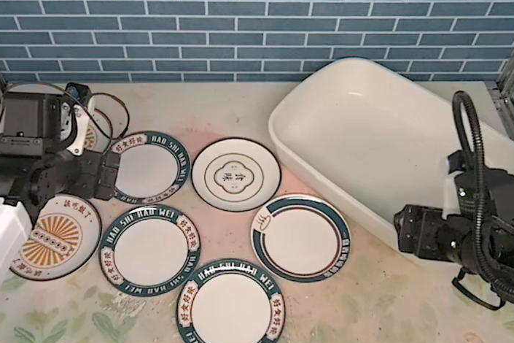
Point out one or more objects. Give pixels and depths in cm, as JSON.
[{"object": "white plate grey emblem", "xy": [234, 173], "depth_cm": 107.4}]
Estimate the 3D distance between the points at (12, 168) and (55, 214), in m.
0.49
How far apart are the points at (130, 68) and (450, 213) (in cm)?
80.3
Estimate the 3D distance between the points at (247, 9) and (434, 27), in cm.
40.5
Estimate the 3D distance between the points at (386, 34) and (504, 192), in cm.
66.0
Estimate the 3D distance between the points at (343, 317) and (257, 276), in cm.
15.8
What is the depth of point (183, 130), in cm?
115.3
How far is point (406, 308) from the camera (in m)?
0.90
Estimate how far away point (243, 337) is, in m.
0.86
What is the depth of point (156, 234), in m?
1.00
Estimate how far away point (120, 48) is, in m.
1.20
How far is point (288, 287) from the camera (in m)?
0.92
